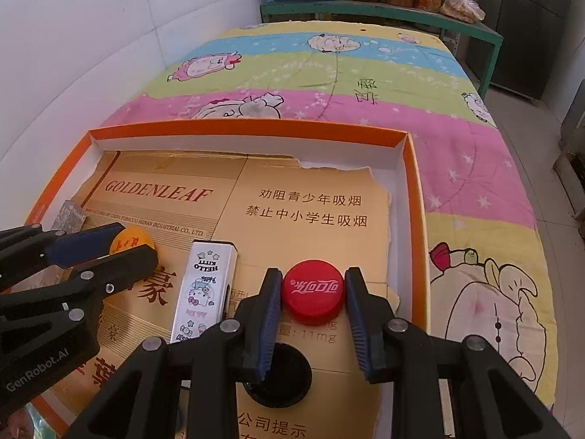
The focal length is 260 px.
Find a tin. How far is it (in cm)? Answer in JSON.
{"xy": [206, 290], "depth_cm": 11.4}
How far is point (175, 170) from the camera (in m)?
0.184
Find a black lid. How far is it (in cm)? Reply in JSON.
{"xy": [281, 377], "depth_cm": 9.3}
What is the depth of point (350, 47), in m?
0.351
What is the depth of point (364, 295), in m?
0.099
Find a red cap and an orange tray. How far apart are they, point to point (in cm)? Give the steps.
Red cap: pixel (313, 292), depth ≈ 11.4 cm
Orange tray: pixel (416, 230), depth ≈ 12.0 cm
Difference across the image ≈ 5.7 cm
Depth difference = 12.0 − 11.4 = 0.6 cm
Distance = √(difference across the image² + depth difference²) = √(5.7² + 0.6²) = 5.7 cm
